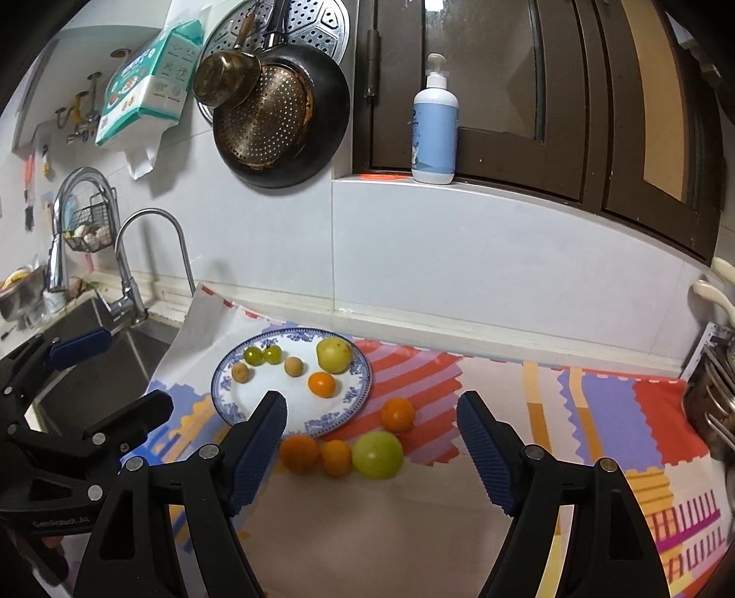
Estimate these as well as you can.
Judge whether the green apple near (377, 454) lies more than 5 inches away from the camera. Yes.
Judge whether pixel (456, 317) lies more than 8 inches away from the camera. Yes.
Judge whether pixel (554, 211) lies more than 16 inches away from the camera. No.
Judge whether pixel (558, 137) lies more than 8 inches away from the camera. Yes.
